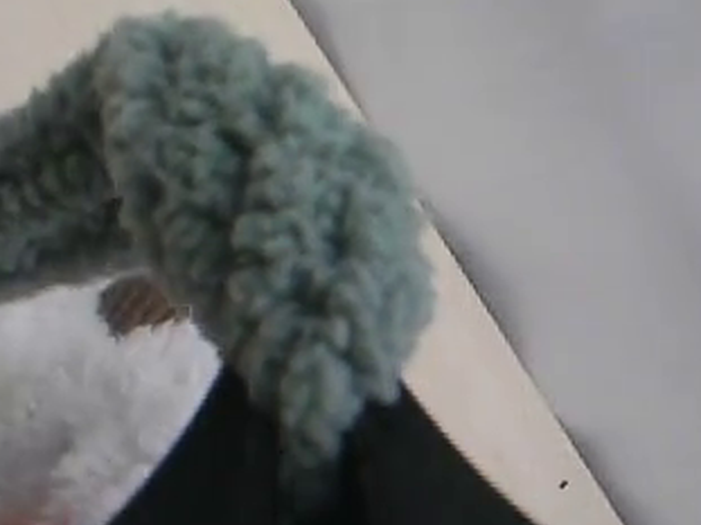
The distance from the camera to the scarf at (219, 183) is 0.115 meters.
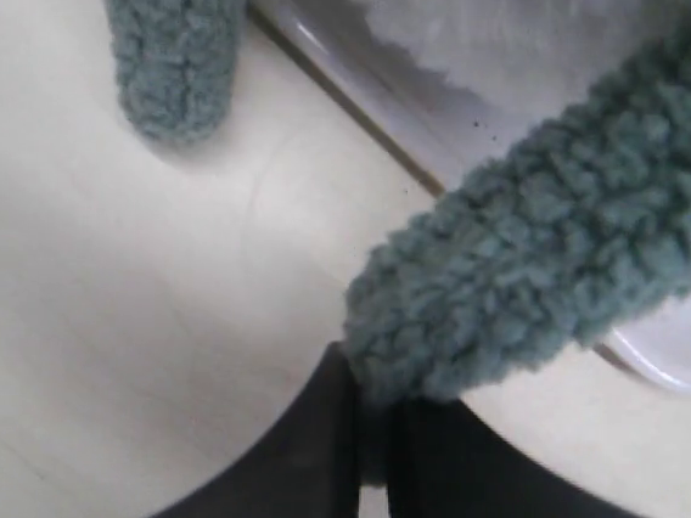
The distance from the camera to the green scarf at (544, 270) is 0.084 meters.
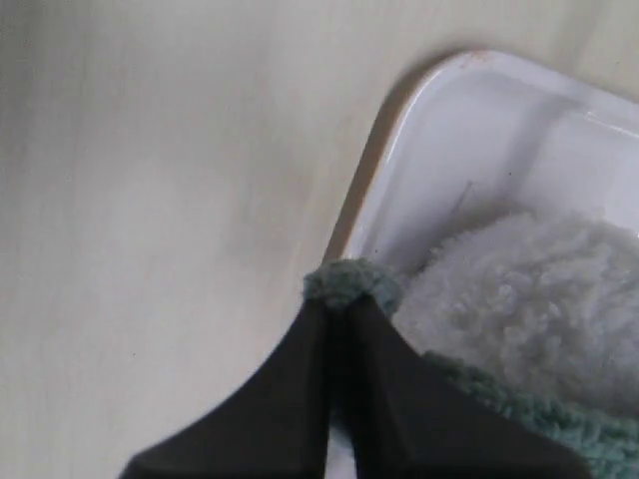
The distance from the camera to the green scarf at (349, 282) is 0.116 meters.
